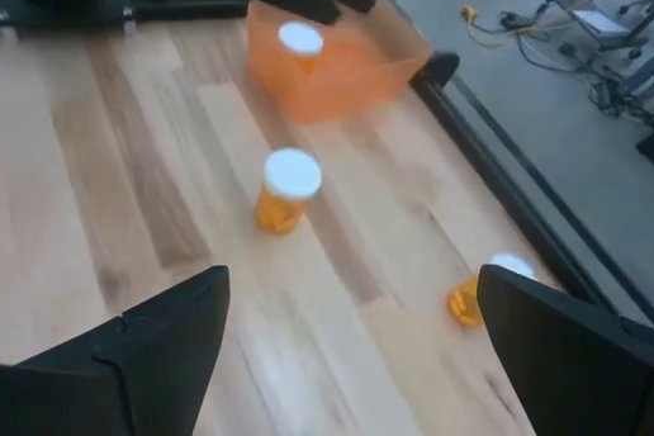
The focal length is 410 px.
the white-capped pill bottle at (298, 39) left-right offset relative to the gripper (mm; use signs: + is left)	29
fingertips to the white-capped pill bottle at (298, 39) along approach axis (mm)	339
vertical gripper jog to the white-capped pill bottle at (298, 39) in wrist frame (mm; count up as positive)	72
